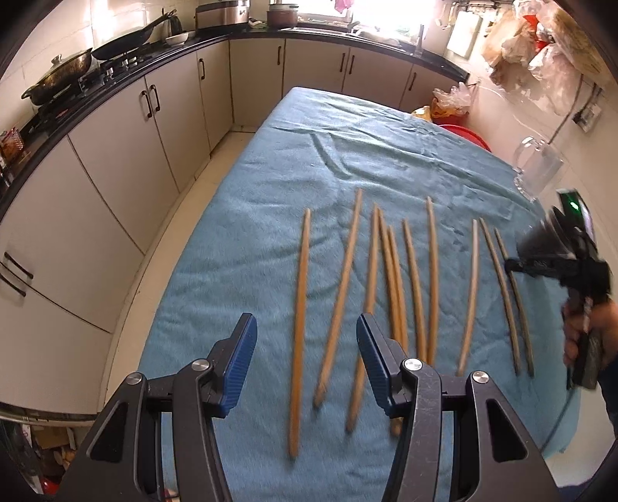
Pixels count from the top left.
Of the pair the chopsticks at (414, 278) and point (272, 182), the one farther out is point (272, 182).
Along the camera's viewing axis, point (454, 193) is 32.0cm out.
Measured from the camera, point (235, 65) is 107.9cm away.
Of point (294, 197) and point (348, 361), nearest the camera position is point (348, 361).
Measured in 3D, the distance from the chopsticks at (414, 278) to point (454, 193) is 20.2cm.
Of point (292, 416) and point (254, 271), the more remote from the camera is point (254, 271).
